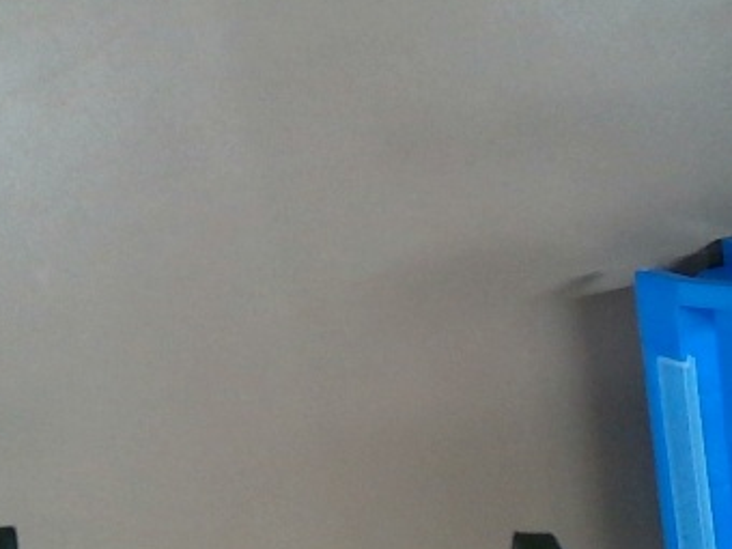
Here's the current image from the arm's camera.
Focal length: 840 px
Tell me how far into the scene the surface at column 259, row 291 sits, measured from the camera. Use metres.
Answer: roughly 0.518 m
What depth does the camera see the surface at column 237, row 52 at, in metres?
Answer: roughly 0.492 m
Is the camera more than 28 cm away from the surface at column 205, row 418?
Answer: yes
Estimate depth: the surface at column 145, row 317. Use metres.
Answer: roughly 0.517 m
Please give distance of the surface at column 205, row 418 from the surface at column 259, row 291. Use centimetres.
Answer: roughly 9.0 cm
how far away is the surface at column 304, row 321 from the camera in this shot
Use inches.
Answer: roughly 20.6 in
